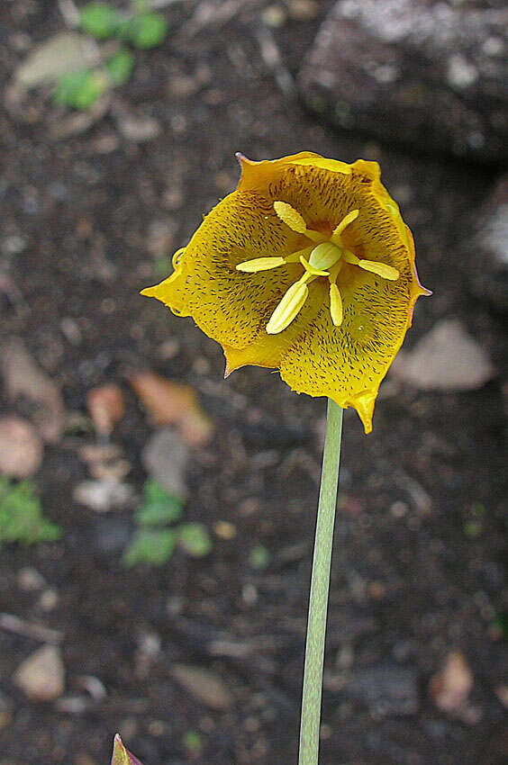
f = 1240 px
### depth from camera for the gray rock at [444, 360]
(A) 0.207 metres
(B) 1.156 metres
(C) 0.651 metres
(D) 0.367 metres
D

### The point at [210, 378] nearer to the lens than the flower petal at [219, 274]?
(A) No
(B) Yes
A

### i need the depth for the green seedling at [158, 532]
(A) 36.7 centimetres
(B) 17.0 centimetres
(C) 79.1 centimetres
A

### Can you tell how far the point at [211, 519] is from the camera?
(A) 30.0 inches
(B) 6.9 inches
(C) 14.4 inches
C

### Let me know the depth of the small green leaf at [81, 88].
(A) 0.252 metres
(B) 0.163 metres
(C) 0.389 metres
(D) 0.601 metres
C

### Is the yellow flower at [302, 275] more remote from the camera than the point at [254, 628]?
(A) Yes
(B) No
B

